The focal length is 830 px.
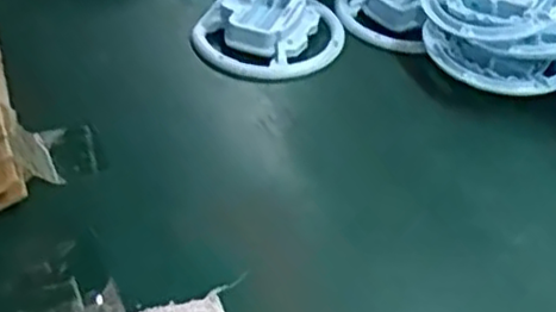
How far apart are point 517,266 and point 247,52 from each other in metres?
0.247

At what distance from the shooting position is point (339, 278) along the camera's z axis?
0.420 m

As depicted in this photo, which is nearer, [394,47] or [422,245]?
[422,245]

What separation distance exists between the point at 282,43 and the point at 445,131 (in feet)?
0.425

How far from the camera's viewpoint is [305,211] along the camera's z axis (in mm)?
460

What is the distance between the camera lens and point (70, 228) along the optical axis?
438 millimetres

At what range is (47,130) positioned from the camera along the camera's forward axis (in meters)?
0.506

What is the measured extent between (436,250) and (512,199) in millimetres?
65

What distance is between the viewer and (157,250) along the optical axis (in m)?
0.423

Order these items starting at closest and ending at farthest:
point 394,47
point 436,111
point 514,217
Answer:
point 514,217, point 436,111, point 394,47

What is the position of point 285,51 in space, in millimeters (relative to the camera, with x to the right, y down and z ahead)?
(5, -71, 563)

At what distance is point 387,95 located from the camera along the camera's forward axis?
53.8cm

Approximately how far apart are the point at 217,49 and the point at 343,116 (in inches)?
4.43

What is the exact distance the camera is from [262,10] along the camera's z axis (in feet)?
1.960

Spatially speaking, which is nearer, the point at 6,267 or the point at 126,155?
the point at 6,267

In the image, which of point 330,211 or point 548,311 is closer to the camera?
point 548,311

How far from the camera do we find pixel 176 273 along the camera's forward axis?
1.348 ft

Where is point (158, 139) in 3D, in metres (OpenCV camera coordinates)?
(-0.070, -0.010, 0.494)

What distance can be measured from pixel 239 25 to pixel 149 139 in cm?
12.7

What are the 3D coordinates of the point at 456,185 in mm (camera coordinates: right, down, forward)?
(103, 17, 475)

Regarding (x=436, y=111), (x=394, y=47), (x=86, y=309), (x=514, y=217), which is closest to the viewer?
(x=86, y=309)

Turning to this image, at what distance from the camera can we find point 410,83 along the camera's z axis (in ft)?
1.800

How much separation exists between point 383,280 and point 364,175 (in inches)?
3.11
